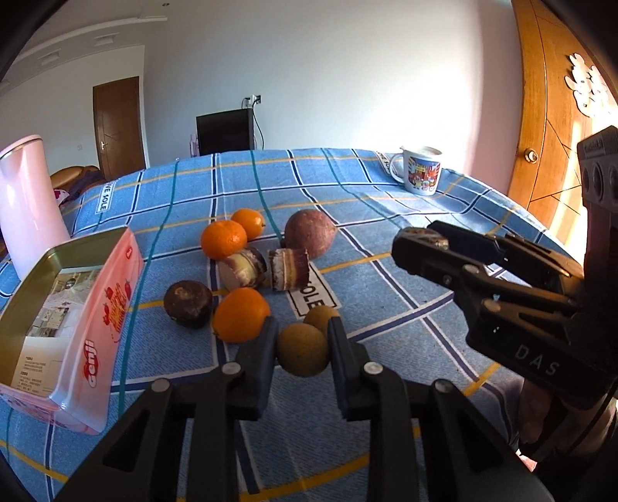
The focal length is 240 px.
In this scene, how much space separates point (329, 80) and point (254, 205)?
126.8 cm

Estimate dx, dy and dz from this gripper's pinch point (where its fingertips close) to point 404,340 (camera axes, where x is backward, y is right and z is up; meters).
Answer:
(-0.024, 0.075, -0.020)

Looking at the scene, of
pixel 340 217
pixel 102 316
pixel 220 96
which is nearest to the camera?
pixel 102 316

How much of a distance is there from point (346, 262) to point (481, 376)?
16.4 centimetres

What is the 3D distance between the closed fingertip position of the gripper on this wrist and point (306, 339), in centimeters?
2.8

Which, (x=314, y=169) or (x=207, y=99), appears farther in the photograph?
(x=207, y=99)

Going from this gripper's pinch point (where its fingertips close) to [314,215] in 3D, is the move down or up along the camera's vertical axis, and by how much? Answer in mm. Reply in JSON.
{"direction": "up", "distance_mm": 80}

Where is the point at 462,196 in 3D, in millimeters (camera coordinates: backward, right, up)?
(-402, 340, 144)

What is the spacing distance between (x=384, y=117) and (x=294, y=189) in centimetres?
102.3

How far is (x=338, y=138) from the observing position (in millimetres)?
1265

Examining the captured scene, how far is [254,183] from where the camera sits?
40.0cm

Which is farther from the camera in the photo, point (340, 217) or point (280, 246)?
point (340, 217)

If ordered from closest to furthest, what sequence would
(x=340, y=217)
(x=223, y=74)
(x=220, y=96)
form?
(x=340, y=217), (x=223, y=74), (x=220, y=96)

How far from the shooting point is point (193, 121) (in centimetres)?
204.9

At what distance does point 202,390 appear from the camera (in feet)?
0.212

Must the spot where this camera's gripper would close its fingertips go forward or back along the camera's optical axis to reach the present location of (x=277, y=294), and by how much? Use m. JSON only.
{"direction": "forward", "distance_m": 0.063}

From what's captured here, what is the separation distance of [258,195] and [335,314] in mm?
294

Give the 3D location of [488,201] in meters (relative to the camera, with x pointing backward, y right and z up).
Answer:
(-0.350, 0.372, 0.126)

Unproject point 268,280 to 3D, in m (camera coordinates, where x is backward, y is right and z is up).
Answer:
(-0.204, -0.029, -0.014)

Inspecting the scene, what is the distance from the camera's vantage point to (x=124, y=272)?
170mm

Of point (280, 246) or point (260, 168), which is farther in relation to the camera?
point (260, 168)

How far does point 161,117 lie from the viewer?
2490 mm

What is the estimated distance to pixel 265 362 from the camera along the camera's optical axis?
0.274 ft

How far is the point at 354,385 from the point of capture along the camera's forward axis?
0.072 meters

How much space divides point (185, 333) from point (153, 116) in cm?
416.9

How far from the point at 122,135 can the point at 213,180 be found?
431.0 centimetres

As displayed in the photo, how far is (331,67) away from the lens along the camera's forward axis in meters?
1.027
